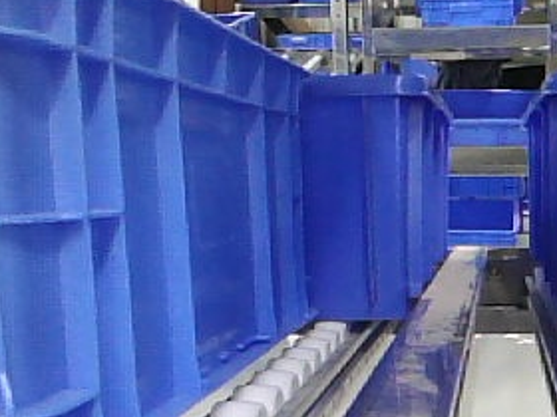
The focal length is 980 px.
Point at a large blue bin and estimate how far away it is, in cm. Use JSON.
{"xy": [376, 167], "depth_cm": 67.5}
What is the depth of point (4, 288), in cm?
27.0
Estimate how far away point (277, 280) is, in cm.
57.9
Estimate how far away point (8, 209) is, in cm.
27.2
